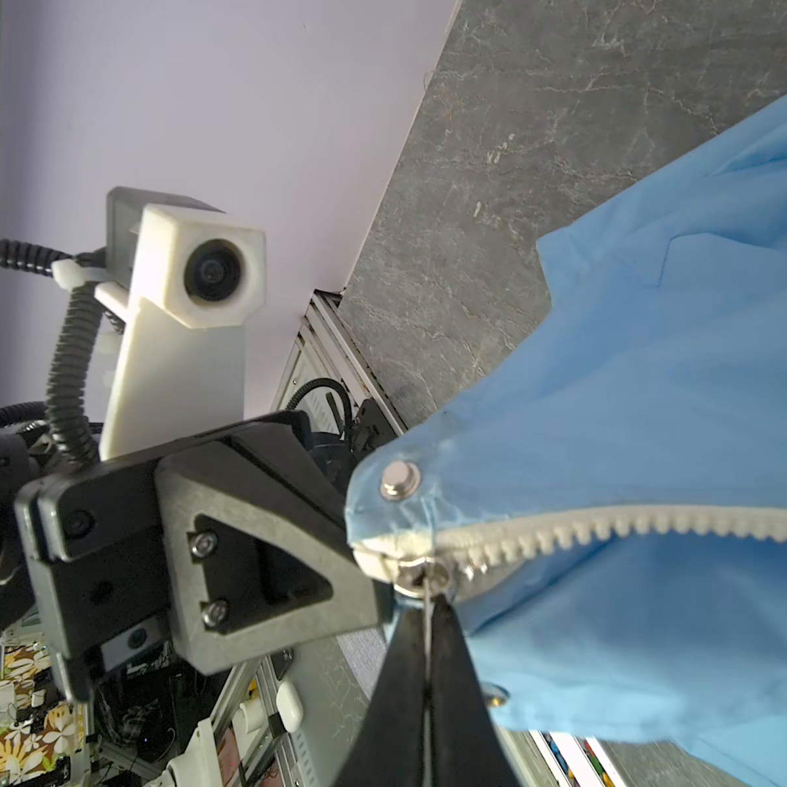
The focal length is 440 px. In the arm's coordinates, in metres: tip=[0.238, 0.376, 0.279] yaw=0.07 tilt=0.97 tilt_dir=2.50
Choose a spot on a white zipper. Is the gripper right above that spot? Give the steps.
White zipper: at (477, 550)
Spot straight below the gripper: (477, 607)
Error right in the picture ≈ 0.011 m
Error up in the picture ≈ 0.017 m
Picture right, in the arm's axes = (cos(yaw), sin(yaw)) = (cos(0.07), sin(0.07)) = (0.998, 0.070)
Picture up, in the arm's axes = (-sin(yaw), cos(yaw)) = (-0.070, 0.998)
Move = error right × picture right + error up × picture up = 0.011 × (0.998, 0.070) + 0.017 × (-0.070, 0.998) = (0.010, 0.018) m
Target = tip + move = (0.238, 0.376) + (0.010, 0.018) = (0.248, 0.394) m
Length of the move = √(0.010² + 0.018²) = 0.021 m
Lined up (within 0.02 m)? 0.021 ≥ 0.02, so no
